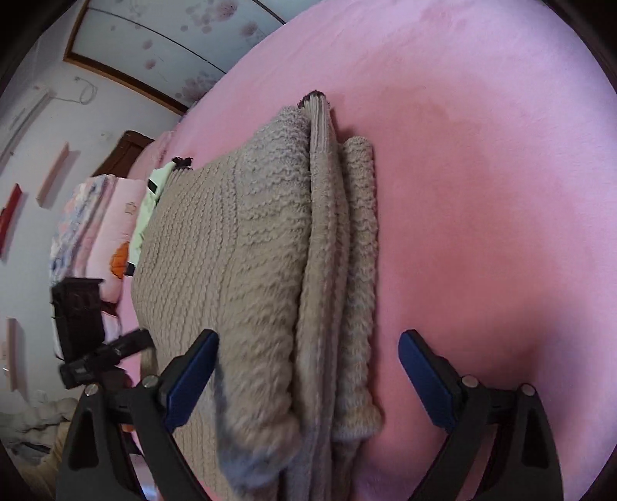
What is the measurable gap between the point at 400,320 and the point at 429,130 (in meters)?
0.108

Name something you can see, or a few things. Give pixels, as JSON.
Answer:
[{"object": "light green cloth", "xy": [150, 208]}, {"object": "sweater", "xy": [231, 251]}]

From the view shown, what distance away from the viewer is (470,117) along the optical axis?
90 mm

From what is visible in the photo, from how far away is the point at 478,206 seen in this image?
0.274ft

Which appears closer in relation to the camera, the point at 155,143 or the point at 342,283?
the point at 342,283

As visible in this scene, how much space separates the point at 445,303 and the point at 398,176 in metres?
0.071

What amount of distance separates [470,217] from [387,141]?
7.2cm

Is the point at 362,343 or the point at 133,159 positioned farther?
the point at 133,159

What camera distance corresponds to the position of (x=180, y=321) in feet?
0.455

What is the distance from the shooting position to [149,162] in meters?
1.127

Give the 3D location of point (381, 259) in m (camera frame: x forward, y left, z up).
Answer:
(0.112, -0.035, 0.003)

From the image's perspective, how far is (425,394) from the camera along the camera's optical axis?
0.071 m

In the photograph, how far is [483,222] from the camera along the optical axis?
0.265ft

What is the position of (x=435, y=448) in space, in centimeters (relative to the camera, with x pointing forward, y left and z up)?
(6.8, -5.5, -7.9)

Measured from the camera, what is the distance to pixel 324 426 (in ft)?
0.261

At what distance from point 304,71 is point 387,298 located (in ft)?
1.084

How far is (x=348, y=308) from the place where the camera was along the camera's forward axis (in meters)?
0.104

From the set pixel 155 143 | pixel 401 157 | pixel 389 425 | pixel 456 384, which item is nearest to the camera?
pixel 456 384
